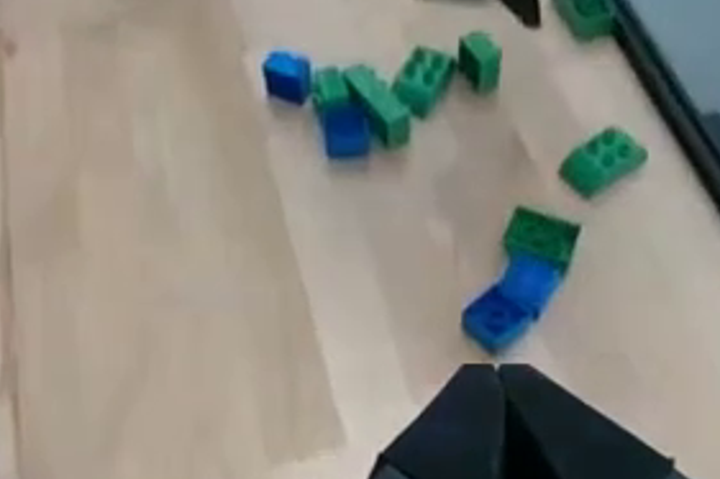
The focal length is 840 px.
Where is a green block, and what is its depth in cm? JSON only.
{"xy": [611, 157], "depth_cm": 60.5}
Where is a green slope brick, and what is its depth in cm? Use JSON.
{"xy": [480, 55], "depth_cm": 64.1}
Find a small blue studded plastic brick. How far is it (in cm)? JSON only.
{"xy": [285, 70], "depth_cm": 62.7}
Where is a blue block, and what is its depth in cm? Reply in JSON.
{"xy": [498, 318], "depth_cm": 53.0}
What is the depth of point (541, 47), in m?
0.69
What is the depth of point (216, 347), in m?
0.54
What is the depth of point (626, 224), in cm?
59.4
